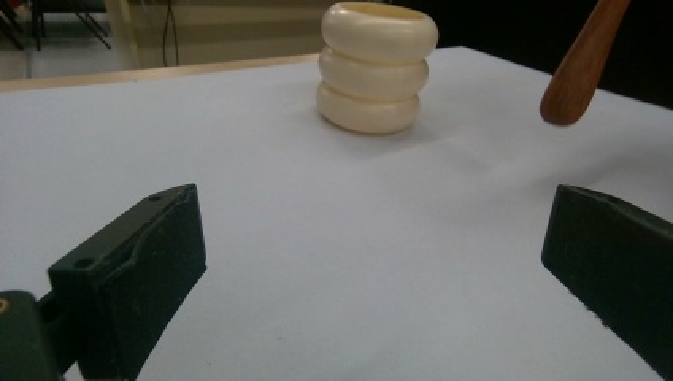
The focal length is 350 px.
Operator: Which is closer to where the photo was taken from, the point at (191, 270) or the point at (116, 243)?
Robot: The nearer one is the point at (116, 243).
Operator: Measure how much further back the point at (35, 183) is relative to the point at (138, 227).
Robot: by 15 centimetres
Operator: What's the depth of the point at (540, 213) in this frame?
Robot: About 25 centimetres.
Operator: Quick one: depth of the point at (257, 146)?
Robot: It's 28 centimetres away.
Operator: Does the point at (324, 210) sit beyond the 10 centimetres mark from the camera?
Robot: Yes.
Operator: I want to know how far the point at (35, 183) is from the point at (116, 243).
Robot: Around 22 centimetres, point to point.
